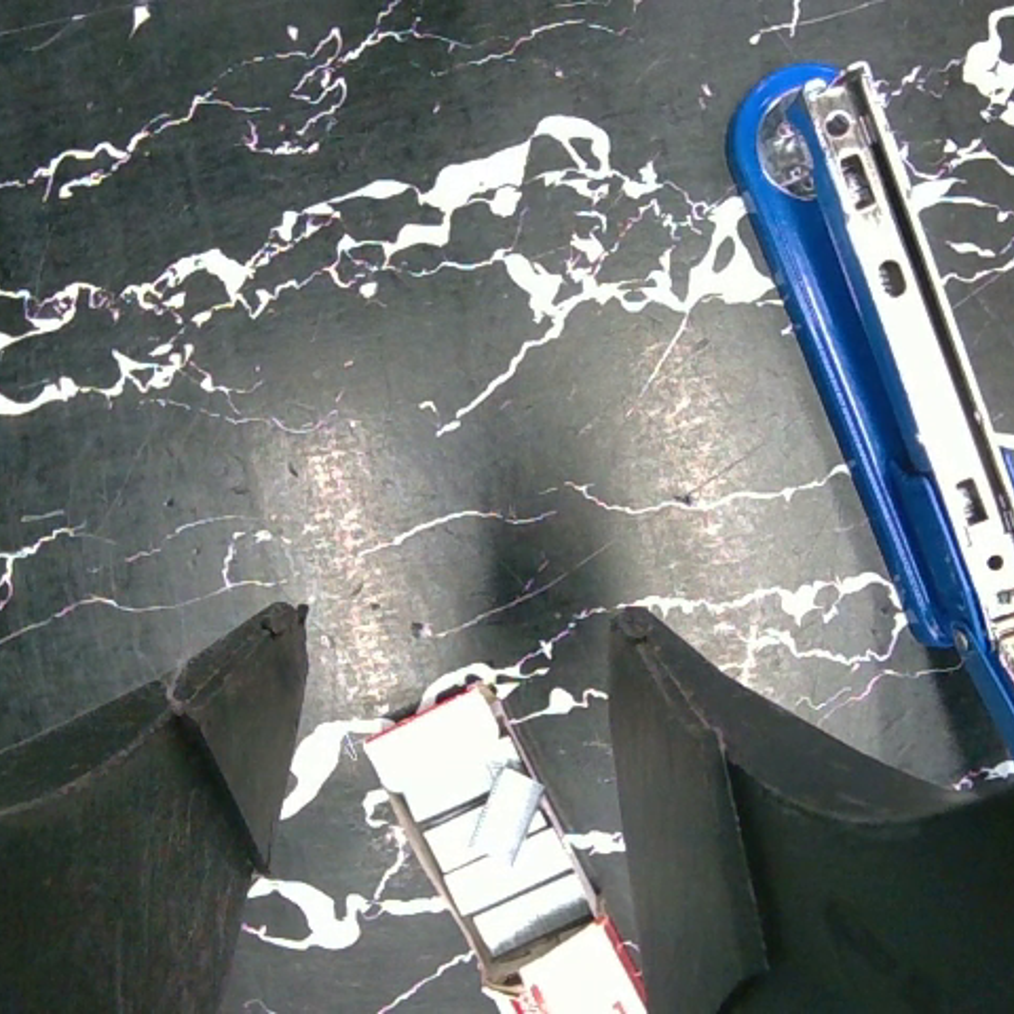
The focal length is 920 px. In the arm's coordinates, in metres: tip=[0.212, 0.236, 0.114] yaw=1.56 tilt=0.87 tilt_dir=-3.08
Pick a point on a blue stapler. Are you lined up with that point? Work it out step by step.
Blue stapler: pixel (810, 146)
Spot straight below the gripper: (493, 579)
Offset right in the image ≈ 0.077 m
Offset up in the image ≈ 0.103 m
Image right, in the arm's axes = (cos(yaw), sin(yaw)) = (cos(1.56), sin(1.56)) = (0.011, 1.000)
Image up, in the arm's axes = (-sin(yaw), cos(yaw)) = (-1.000, 0.011)
Move = offset right × image right + offset up × image up = 0.077 × (0.011, 1.000) + 0.103 × (-1.000, 0.011) = (-0.102, 0.078) m
New position = tip + move = (0.212, 0.236) + (-0.102, 0.078) = (0.110, 0.314) m
Length of the move = √((-0.102)² + 0.078²) = 0.128 m
Lined up (within 0.02 m)? 0.128 ≥ 0.02, so no
